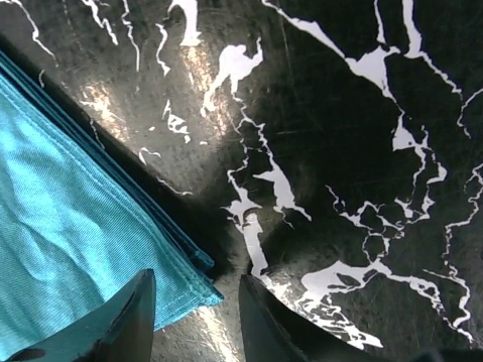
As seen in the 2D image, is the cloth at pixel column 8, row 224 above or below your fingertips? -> above
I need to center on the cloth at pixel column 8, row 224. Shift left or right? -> left
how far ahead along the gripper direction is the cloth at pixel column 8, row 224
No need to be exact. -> 0.04 m
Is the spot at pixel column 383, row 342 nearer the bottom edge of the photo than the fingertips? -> yes
